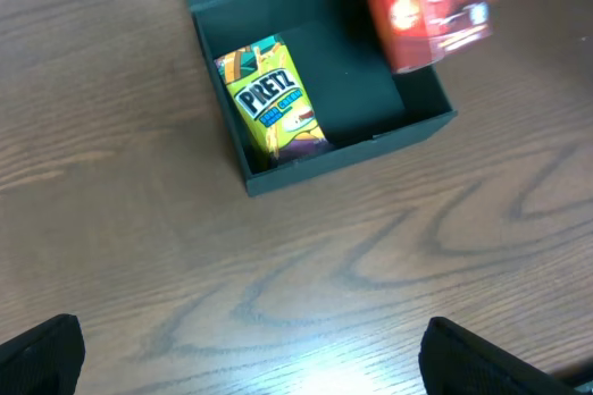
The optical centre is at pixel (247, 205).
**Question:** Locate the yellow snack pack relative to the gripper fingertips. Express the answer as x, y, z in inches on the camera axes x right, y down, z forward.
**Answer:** (0.4, -7.1, 11.7)

